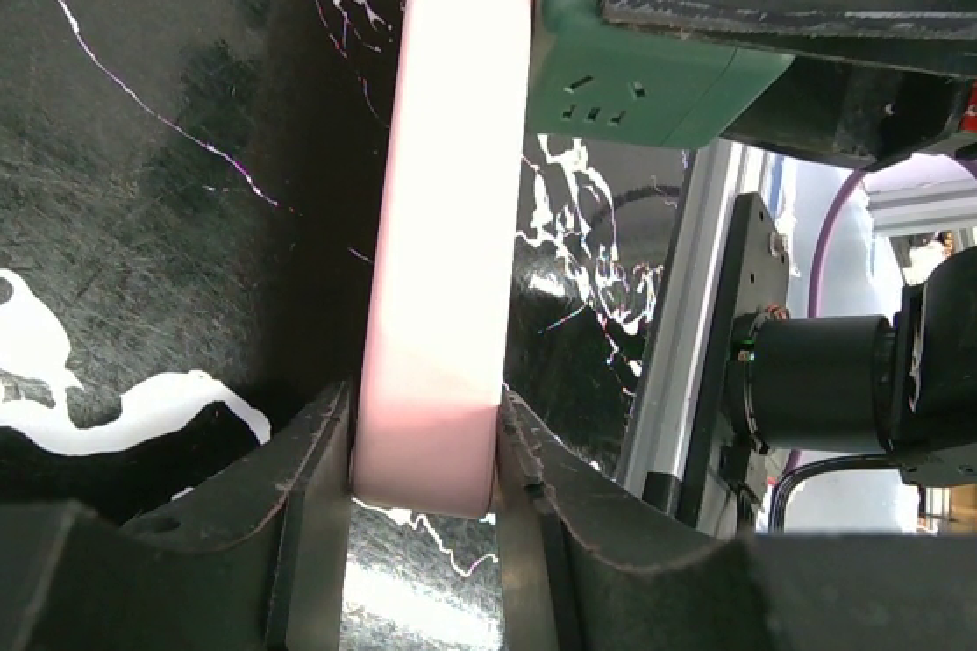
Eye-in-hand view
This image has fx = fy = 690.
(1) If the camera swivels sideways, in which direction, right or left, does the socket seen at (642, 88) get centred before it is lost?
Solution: Right
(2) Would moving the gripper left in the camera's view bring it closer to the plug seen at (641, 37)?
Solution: No
